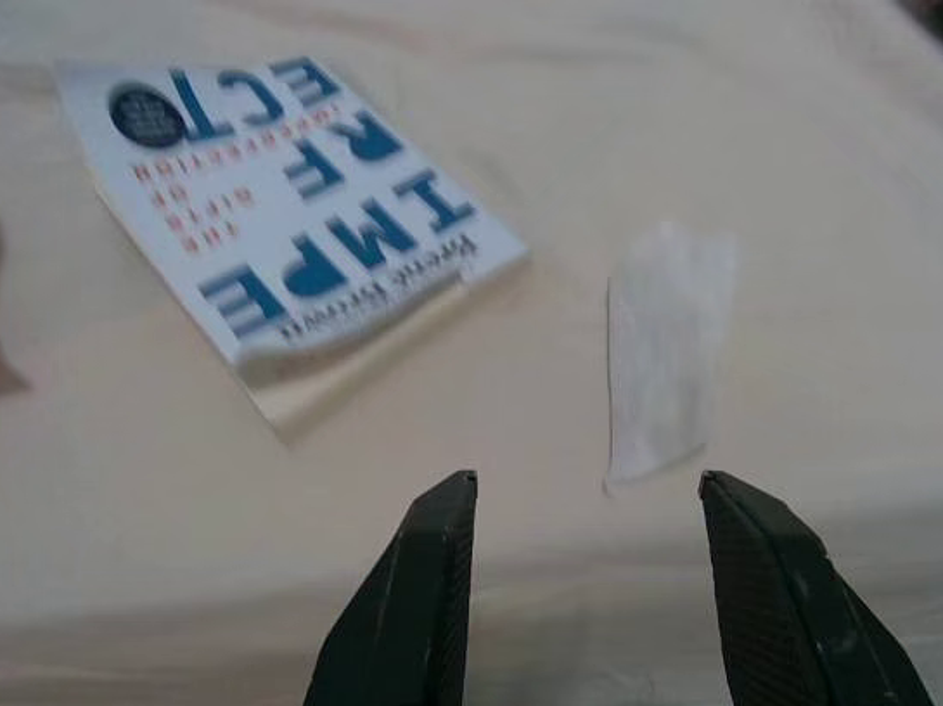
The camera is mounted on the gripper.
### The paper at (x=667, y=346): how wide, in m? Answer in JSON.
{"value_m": 0.046}

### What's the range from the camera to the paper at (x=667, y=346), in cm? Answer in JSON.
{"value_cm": 30.4}

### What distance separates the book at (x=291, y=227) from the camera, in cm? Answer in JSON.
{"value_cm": 32.9}

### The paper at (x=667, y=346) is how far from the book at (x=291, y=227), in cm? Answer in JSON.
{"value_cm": 18.3}

